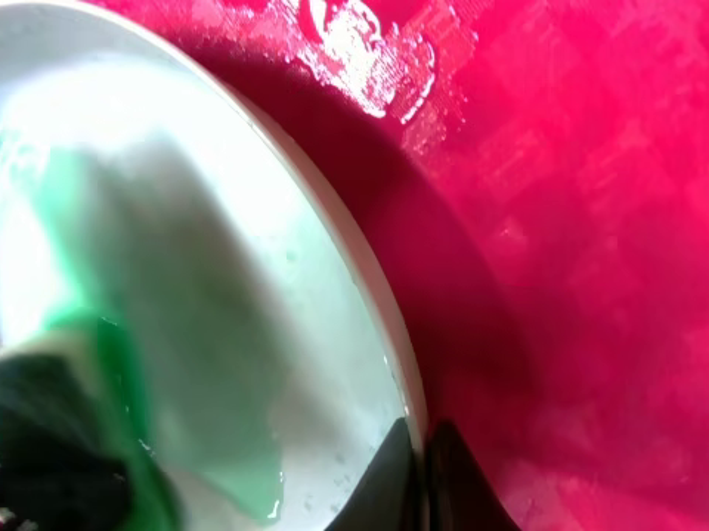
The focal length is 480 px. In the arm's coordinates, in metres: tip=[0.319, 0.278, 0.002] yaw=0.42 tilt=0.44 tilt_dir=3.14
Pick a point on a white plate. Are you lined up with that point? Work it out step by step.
White plate: at (62, 64)
Spot straight below the gripper: (440, 415)
Gap right in the picture ≈ -0.102 m
Gap up in the picture ≈ 0.075 m
Picture right, in the arm's axes = (cos(yaw), sin(yaw)) = (cos(0.42), sin(0.42)) = (0.913, 0.408)
Picture up, in the arm's axes = (-sin(yaw), cos(yaw)) = (-0.408, 0.913)
Move = gap right · picture right + gap up · picture up = -0.102 · (0.913, 0.408) + 0.075 · (-0.408, 0.913) = (-0.124, 0.027) m
New position = tip + move = (0.319, 0.278) + (-0.124, 0.027) = (0.195, 0.305) m
Length of the move = √((-0.124)² + 0.027²) = 0.127 m
Lined up (within 0.02 m)? 0.127 ≥ 0.02, so no
